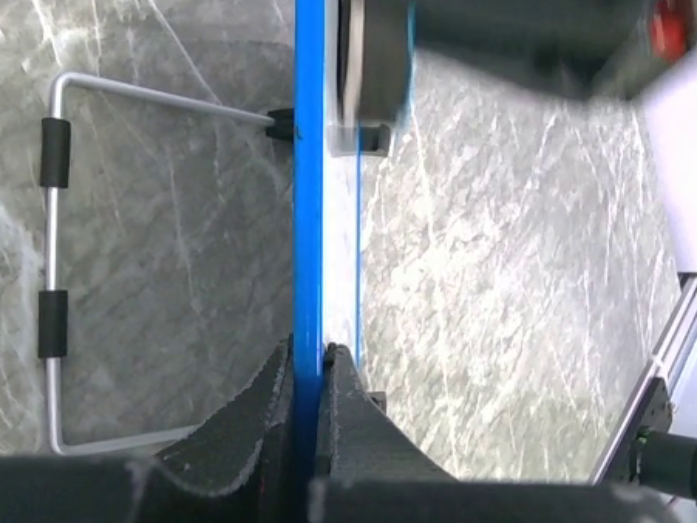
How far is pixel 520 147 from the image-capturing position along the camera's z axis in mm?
493

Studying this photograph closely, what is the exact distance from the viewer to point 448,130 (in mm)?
425

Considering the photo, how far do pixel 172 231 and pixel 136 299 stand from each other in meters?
0.04

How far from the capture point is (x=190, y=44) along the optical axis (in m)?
0.28

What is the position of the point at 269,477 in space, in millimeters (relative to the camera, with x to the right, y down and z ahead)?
(-9, 25, 69)

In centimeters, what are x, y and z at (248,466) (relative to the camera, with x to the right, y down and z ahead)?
(-1.2, 2.5, 7.4)

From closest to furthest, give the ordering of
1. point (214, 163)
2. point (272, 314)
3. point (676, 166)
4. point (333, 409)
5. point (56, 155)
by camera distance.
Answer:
point (333, 409) < point (56, 155) < point (214, 163) < point (272, 314) < point (676, 166)

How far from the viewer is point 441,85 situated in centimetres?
41.8

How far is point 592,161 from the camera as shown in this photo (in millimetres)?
589

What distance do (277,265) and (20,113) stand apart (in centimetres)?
13.8

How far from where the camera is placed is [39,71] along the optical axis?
236mm

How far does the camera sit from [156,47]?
0.27 meters

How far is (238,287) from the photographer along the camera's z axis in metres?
0.30

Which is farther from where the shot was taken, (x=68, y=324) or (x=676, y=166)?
(x=676, y=166)

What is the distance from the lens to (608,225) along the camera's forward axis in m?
0.61

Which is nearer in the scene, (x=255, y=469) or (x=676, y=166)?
(x=255, y=469)

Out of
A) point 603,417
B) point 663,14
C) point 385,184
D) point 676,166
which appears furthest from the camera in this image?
point 676,166

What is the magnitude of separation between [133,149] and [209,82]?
0.05m

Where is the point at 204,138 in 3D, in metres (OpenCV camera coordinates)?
(-0.068, -0.058, 0.288)

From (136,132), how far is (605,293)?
497 millimetres

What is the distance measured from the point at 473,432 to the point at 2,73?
14.50 inches

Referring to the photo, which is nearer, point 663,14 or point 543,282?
point 663,14

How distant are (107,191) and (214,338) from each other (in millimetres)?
84
